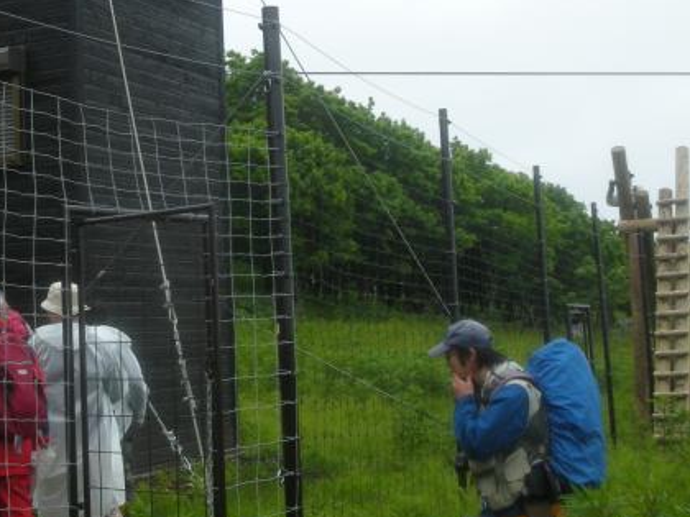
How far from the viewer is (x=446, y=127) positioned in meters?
10.3

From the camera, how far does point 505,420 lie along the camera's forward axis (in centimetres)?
539

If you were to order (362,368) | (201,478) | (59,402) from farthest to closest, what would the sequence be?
(362,368)
(201,478)
(59,402)

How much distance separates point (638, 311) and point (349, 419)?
6064 millimetres

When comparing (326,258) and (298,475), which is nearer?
(298,475)

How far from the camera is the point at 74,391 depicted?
600 cm

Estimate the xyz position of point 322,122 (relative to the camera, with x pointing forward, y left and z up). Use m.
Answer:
(31.20, 0.61, 3.75)

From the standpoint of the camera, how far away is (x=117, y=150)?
1320cm

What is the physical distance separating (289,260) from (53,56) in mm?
7385

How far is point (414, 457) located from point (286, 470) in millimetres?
4361

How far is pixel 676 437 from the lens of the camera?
1309cm

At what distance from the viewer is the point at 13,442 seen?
6328 millimetres

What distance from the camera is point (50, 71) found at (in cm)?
1292

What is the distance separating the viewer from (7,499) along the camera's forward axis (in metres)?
6.21

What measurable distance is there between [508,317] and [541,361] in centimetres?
747

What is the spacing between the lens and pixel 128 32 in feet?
44.8

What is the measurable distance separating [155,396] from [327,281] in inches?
148

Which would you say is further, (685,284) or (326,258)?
(685,284)

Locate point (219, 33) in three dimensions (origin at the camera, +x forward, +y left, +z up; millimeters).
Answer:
(15575, 1741, 3125)

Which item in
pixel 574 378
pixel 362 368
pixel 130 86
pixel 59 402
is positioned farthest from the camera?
pixel 130 86

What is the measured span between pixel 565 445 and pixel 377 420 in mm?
5580

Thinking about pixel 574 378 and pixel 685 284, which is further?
pixel 685 284

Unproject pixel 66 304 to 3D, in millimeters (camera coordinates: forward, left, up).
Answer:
(5655, 1397, -233)
